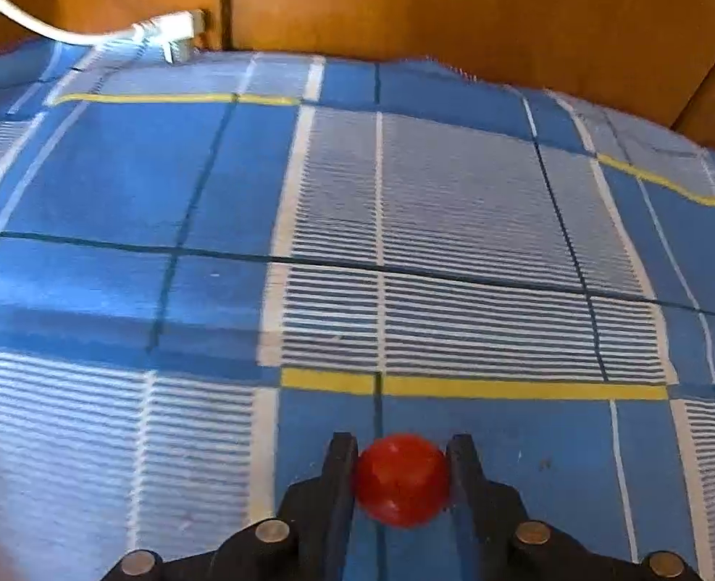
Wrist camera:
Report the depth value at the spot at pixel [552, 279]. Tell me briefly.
182 millimetres or so.
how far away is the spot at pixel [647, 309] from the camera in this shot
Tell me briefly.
182 millimetres.
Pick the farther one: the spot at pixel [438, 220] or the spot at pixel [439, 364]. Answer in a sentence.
The spot at pixel [438, 220] is farther.
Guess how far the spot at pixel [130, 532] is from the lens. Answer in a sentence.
The camera is 106 millimetres from the spot at pixel [130, 532].
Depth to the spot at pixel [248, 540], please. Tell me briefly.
Close to 73 millimetres.
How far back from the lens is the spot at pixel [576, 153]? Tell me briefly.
Maybe 239 millimetres.
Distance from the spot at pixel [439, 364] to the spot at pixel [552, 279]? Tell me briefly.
Estimated: 71 millimetres.
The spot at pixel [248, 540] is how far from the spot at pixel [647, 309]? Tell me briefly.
About 198 millimetres.
